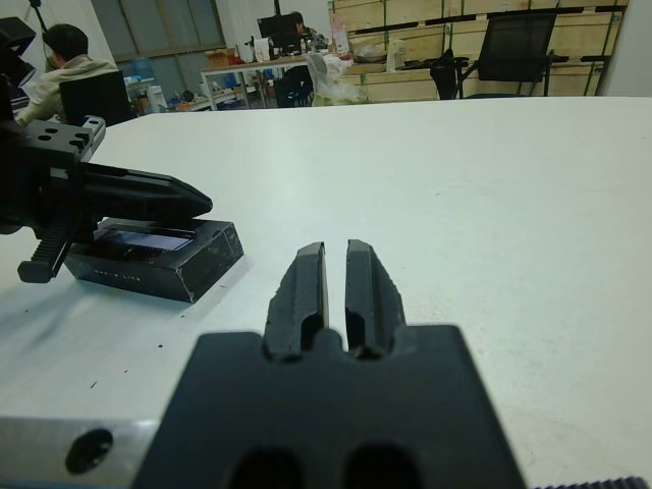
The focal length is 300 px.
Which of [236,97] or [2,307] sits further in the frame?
[236,97]

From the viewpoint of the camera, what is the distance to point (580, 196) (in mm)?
229

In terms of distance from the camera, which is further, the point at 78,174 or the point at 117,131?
the point at 117,131

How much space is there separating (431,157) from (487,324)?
240mm

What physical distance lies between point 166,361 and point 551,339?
0.178 metres

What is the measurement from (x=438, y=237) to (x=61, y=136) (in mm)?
246

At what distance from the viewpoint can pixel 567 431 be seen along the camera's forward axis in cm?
10.3

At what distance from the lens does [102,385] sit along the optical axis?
0.139 meters

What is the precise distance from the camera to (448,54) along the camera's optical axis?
2.185m

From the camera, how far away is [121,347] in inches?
6.18

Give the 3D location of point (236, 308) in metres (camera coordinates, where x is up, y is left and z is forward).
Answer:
(-0.027, 0.057, 0.172)

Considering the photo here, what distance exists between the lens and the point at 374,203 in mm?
259

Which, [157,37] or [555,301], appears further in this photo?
[157,37]

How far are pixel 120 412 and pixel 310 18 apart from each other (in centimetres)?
474.8

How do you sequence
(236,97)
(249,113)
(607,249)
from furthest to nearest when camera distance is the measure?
(236,97), (249,113), (607,249)

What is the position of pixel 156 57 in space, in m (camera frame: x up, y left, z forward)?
(2.799, 2.473, 4.093)

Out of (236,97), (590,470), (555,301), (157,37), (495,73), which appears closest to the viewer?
(590,470)

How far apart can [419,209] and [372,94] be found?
2.734 meters

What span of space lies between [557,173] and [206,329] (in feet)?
0.998

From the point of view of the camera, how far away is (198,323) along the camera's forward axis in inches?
6.53

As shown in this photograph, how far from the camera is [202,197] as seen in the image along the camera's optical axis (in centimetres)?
21.2

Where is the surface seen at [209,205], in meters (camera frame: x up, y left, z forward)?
(0.040, 0.090, 0.215)

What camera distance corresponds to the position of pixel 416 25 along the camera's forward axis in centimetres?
248.4
